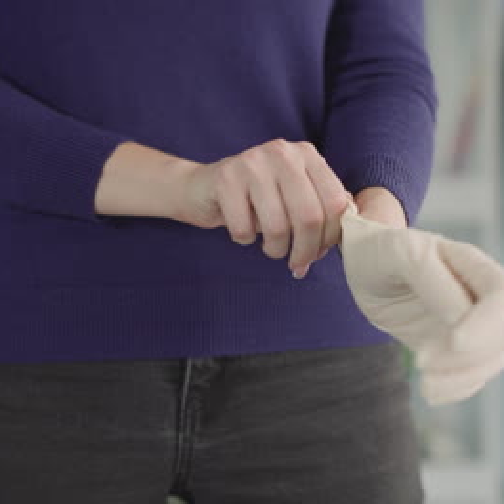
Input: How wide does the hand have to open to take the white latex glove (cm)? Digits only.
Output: 8
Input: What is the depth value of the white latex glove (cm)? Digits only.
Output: 94
